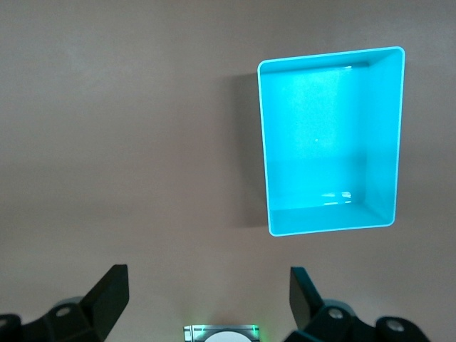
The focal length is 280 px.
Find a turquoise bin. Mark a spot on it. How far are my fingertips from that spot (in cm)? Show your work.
Where the fingertips would meet: at (211, 272), depth ≈ 16.4 cm
Turquoise bin: at (331, 106), depth ≈ 56.4 cm
Forward = object depth - fingertip depth = 56.4 - 16.4 = 40.0 cm
Right of the fingertips ≈ 22.0 cm
Down from the fingertips ≈ -19.4 cm
Distance = sqrt(forward^2 + right^2 + down^2) = sqrt(40.0^2 + 22.0^2 + (-19.4)^2) = 49.6 cm
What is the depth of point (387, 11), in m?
0.518
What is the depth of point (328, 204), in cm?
61.9
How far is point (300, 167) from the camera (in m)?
0.598
